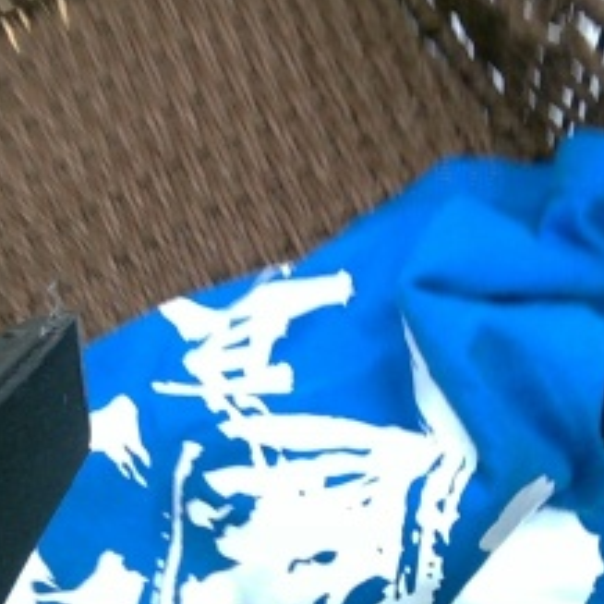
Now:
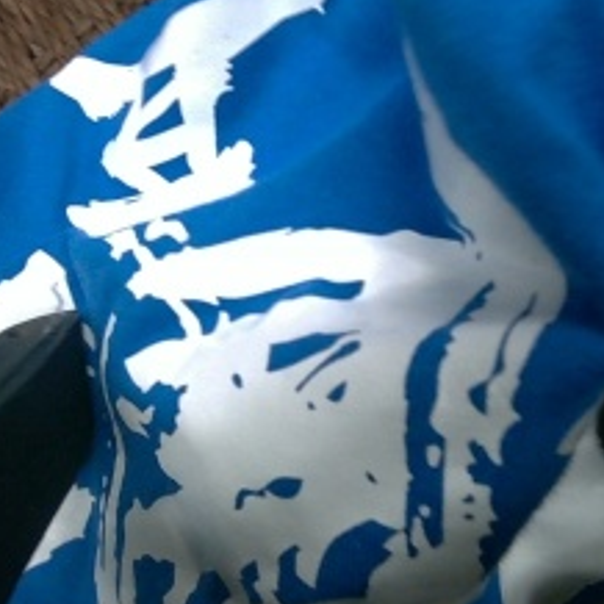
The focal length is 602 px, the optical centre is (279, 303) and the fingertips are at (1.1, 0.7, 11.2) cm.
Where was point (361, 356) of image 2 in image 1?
[379, 485]
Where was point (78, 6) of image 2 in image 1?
[181, 268]
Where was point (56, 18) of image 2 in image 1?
[165, 272]
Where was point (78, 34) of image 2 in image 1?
[178, 283]
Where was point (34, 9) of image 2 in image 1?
[152, 266]
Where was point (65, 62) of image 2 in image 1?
[168, 299]
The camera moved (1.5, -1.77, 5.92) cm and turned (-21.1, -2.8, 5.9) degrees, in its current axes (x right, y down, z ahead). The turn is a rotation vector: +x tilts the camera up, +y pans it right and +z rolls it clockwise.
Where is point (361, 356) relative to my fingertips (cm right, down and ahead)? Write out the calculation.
Same point in image 1: (379, 485)
Lens distortion: small
Without the rotation = (379, 485) rotated by (21.1, 2.8, -5.9) degrees = (412, 247)
Shift in y = 247 − 356 = -109 px
Pixels from centre = 247 − 303 = -56 px
Depth = (focal length × move down − pixels from centre × move ahead) / shift = (602 × (-1.77) − (-56) × 5.92) / (-109) = (-1065.54 − (-331.52)) / (-109) = -734.02 / (-109) = 6.7 cm
Right of the camera = (x − centre x) × depth / focal length = (361 − 279) × 6.7 / 602 = 0.9 cm
Down from the camera = (y − centre y) × depth / focal length = (356 − 303) × 6.7 / 602 = 0.6 cm
From the fingertips = (right, down, depth) − fingertips = (0.9, 0.6, 6.7) − (1.1, 0.7, 11.2) = (-0.2, -0.1, -4.5) cm
Between the fingers? maybe
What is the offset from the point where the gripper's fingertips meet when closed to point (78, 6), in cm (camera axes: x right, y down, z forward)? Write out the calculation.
Same point in image 1: (181, 268)
Lens distortion: small
Without the rotation = (181, 268) rotated by (21.1, 2.8, -5.9) degrees = (188, 41)
Shift in x = 188 − 78 = 110 px
Pixels from centre = 188 − 279 = -91 px
Depth = (focal length × move right − pixels from centre × move ahead) / shift = (602 × 1.5 − (-91) × 5.92) / 110 = (903 − (-538.72)) / 110 = 1441.72 / 110 = 13.1 cm
Right of the camera = (x − centre x) × depth / focal length = (78 − 279) × 13.1 / 602 = -4.4 cm
Down from the camera = (y − centre y) × depth / focal length = (6 − 303) × 13.1 / 602 = -6.5 cm
From the fingertips = (right, down, depth) − fingertips = (-4.4, -6.5, 13.1) − (1.1, 0.7, 11.2) = (-5.5, -7.2, 1.9) cm
Between the fingers? no
